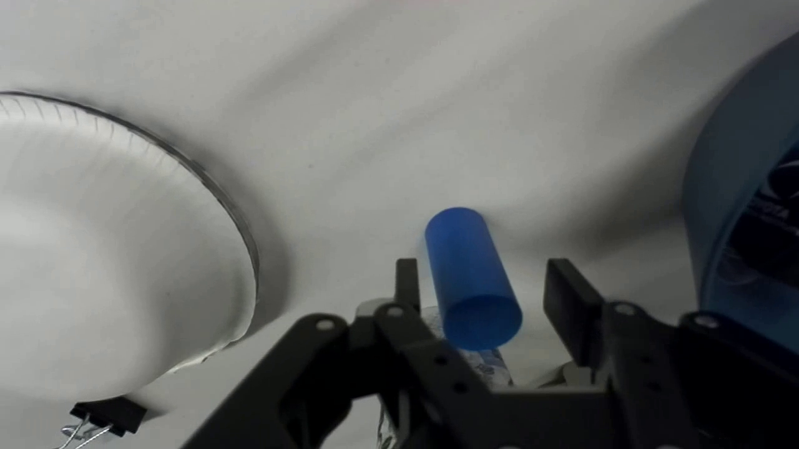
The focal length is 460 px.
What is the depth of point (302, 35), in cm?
16.3
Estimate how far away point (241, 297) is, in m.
0.208
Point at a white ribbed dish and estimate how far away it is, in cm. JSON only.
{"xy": [128, 276], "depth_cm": 16.6}
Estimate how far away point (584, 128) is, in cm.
18.9
